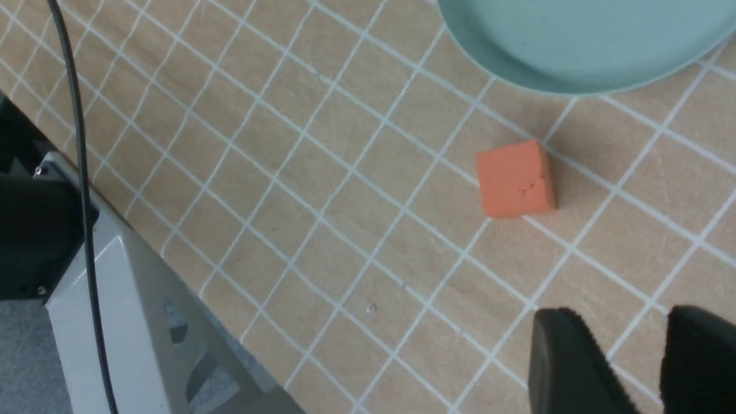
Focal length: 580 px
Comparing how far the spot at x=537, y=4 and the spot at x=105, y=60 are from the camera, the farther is the spot at x=105, y=60.
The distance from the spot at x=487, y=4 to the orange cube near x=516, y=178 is 5 inches.
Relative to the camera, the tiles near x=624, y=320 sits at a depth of 12 inches.
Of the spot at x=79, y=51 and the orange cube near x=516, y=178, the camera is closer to the orange cube near x=516, y=178.
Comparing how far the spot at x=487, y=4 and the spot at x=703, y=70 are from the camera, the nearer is the spot at x=703, y=70.
